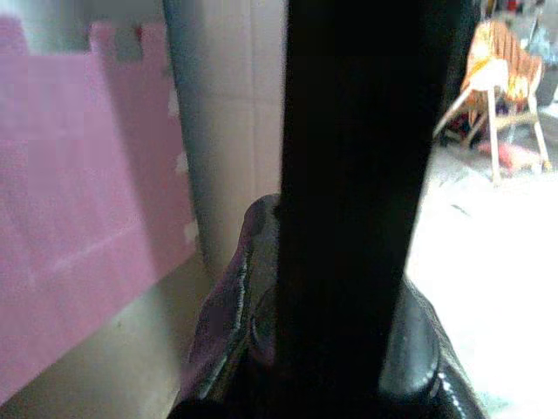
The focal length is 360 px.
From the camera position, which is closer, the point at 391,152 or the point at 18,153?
the point at 391,152

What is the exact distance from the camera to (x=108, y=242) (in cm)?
52.0

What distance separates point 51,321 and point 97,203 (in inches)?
6.44

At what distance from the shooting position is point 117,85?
48.6cm

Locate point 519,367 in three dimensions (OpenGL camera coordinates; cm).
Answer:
(66.5, -43.4, -98.7)

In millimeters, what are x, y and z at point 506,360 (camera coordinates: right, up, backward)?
(639, -424, -1003)

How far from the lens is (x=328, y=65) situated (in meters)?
0.047

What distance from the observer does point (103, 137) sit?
0.481 meters

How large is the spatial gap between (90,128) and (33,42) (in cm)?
11.0

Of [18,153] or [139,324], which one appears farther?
[139,324]

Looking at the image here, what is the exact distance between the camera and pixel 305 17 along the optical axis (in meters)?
0.047

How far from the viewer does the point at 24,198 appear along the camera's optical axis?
1.334 feet

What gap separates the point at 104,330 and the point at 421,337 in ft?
1.936

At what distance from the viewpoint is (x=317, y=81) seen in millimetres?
48

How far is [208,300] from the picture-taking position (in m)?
0.068

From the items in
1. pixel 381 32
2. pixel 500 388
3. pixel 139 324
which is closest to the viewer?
pixel 381 32

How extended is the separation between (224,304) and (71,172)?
0.467m

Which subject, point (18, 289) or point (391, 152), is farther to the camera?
point (18, 289)

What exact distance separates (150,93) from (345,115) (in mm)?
560

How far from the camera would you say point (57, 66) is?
0.414m

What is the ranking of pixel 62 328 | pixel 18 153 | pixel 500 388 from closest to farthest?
pixel 18 153 < pixel 62 328 < pixel 500 388

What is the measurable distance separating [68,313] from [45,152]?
220 millimetres

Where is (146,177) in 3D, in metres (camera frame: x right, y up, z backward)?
(-0.213, 0.053, -0.564)
